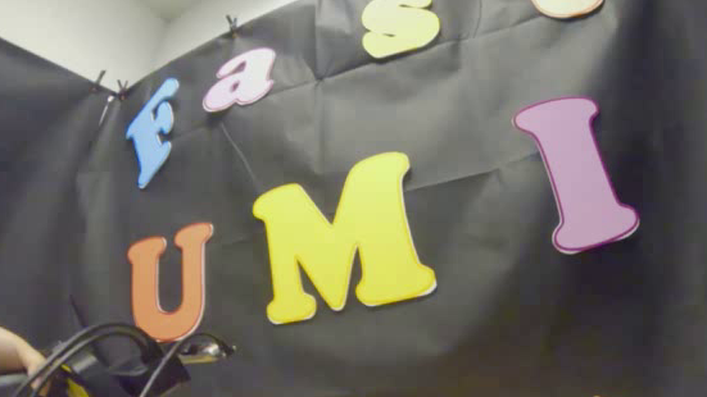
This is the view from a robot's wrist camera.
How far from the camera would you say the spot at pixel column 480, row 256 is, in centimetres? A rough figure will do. ~66 cm.
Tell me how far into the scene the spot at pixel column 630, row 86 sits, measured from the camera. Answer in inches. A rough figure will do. ~24 in.
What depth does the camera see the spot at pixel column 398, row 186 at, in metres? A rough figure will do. ~0.81 m.
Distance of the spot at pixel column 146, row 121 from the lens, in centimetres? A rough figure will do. ~132 cm.
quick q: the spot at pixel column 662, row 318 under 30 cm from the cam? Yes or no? No.
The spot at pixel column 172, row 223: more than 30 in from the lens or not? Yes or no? Yes.
